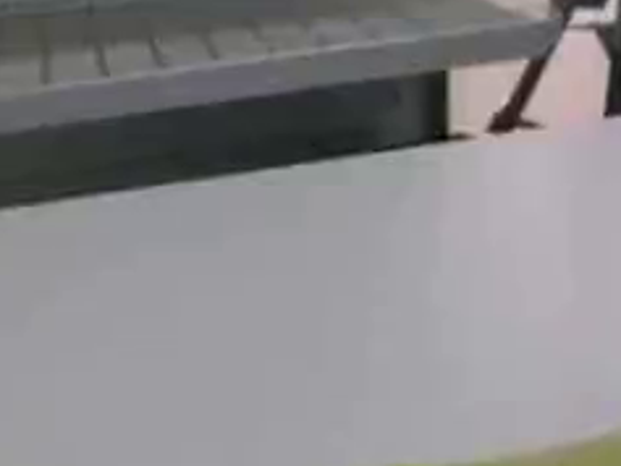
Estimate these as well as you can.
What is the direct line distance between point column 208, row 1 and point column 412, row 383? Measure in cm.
roughly 91.3 cm
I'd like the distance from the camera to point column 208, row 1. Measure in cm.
roughly 111.7 cm
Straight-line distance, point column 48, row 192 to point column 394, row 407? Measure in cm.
roughly 99.6 cm
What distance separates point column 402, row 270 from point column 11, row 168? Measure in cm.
roughly 92.6 cm
